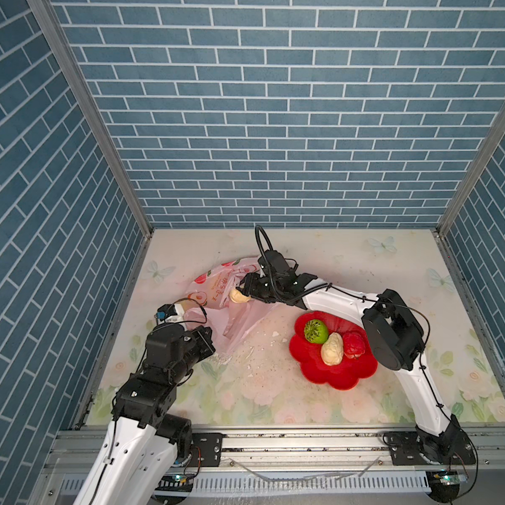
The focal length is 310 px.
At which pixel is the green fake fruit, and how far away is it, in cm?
(316, 332), 87.8 cm
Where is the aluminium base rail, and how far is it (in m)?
(304, 468), 0.733 m
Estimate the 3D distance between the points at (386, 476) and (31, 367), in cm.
84.4
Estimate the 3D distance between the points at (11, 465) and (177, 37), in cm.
102.4
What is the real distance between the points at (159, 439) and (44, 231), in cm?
54.1
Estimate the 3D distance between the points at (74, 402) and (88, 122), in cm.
78.6
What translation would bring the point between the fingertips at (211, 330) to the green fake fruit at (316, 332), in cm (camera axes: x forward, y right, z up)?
9.9, 27.5, -2.8
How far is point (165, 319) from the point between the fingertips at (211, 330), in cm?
14.5
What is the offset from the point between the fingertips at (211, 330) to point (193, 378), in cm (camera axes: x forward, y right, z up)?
8.9, -7.0, -15.6
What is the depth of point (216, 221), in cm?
124.4
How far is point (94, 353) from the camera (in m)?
0.93
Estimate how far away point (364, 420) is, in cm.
80.1
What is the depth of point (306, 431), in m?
0.79
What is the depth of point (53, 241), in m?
0.75
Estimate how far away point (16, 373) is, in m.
0.65
